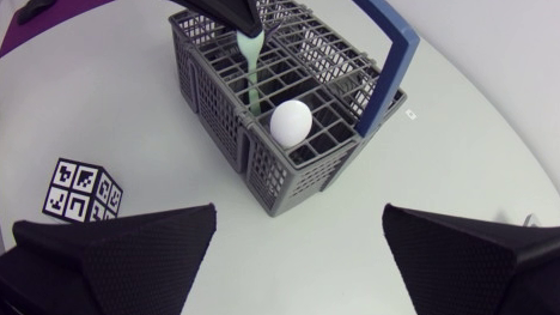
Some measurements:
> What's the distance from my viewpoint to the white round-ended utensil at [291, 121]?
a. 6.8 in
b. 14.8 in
a
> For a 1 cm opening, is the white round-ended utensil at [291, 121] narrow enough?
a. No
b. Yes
a
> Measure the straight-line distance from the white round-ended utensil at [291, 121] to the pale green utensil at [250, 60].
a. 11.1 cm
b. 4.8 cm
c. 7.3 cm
c
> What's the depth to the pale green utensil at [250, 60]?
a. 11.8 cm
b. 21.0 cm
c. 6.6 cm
b
